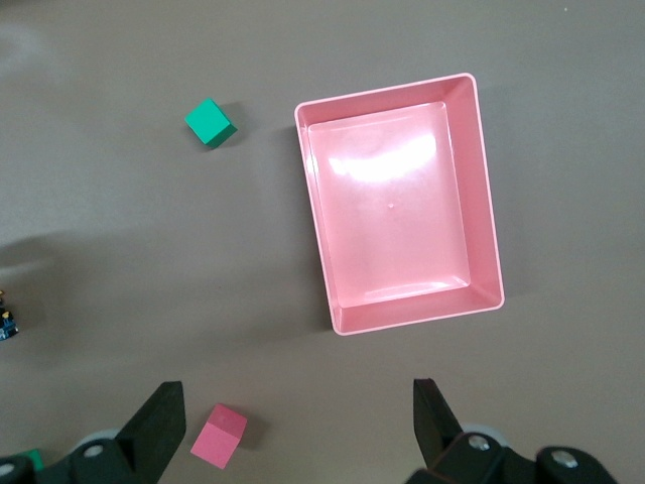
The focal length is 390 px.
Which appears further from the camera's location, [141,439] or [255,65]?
[255,65]

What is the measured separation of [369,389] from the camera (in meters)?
0.658

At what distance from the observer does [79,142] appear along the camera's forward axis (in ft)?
2.025

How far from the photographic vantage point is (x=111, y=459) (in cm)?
9.9

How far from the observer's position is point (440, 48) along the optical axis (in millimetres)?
590

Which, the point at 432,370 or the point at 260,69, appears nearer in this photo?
the point at 260,69

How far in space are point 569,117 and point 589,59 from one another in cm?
8.8

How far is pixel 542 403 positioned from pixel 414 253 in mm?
342

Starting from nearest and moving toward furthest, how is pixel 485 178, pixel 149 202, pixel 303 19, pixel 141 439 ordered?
pixel 141 439, pixel 485 178, pixel 303 19, pixel 149 202

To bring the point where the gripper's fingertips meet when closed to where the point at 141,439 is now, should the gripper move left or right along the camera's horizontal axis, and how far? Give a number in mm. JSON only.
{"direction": "left", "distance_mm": 44}

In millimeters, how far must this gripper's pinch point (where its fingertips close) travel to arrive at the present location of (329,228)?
470

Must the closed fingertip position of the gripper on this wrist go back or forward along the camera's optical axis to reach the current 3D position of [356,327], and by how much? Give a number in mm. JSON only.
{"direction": "forward", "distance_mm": 391}

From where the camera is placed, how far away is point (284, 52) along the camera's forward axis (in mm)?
595

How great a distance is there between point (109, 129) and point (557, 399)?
2.826 feet

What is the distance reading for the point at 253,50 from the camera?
59.5cm

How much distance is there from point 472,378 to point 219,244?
1.563ft

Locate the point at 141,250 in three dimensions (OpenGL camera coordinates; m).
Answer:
(-0.301, -0.011, -0.636)

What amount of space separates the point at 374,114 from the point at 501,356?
0.447 m

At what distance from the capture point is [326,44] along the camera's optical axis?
23.33 inches

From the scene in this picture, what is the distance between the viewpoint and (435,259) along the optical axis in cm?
62.8

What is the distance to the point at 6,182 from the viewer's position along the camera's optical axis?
62.6 centimetres

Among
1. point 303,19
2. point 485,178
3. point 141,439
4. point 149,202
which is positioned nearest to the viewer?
point 141,439

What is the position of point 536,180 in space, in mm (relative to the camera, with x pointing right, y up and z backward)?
(334, 99, -612)

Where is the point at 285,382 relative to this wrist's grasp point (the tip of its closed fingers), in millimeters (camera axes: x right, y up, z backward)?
(-56, -176, -496)

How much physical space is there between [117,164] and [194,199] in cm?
13.4

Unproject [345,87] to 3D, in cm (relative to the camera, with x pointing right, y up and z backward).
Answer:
(3.1, 24.1, -60.0)

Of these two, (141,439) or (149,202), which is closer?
(141,439)
